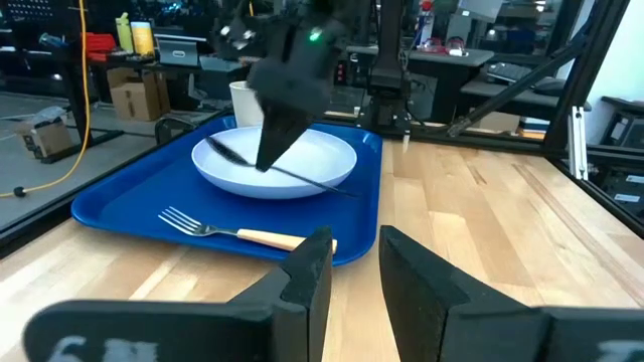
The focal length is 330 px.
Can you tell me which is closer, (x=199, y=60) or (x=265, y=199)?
(x=265, y=199)

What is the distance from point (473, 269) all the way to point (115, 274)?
362 mm

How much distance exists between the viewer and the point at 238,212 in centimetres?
41.5

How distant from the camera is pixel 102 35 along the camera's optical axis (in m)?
2.106

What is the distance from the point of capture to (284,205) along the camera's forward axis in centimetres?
43.8

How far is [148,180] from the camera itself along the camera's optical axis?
47.3cm

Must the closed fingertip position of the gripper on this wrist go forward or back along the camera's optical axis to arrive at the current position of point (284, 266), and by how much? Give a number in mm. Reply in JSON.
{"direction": "back", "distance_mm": 35}

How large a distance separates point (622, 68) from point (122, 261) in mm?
3604

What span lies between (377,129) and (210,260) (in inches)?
19.59

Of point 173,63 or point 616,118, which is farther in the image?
point 616,118

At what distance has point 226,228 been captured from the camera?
1.215 feet

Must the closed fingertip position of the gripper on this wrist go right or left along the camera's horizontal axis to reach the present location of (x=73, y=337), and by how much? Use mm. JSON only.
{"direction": "left", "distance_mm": 39}

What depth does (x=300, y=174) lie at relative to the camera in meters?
0.511

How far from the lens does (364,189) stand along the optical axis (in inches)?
19.46

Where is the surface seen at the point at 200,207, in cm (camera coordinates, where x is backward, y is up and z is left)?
(-41.8, -3.0, 15.9)

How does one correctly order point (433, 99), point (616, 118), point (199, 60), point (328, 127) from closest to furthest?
point (328, 127)
point (433, 99)
point (199, 60)
point (616, 118)

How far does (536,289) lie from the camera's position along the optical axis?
33.0 cm

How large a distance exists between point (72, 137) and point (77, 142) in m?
0.071

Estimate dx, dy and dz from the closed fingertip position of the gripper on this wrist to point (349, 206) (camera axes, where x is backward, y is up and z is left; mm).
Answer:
(-337, -12, -24)

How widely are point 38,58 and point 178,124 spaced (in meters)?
2.405

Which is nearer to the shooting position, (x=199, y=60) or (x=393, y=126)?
(x=393, y=126)

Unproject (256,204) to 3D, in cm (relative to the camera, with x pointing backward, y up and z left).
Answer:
(-43.5, -2.7, 9.2)

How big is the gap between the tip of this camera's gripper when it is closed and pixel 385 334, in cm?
19.6

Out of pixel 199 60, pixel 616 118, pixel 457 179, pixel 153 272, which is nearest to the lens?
pixel 153 272

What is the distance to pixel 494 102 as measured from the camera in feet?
2.376

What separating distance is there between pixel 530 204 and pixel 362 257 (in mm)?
314

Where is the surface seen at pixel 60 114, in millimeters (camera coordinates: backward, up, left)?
(-2884, 628, 2364)
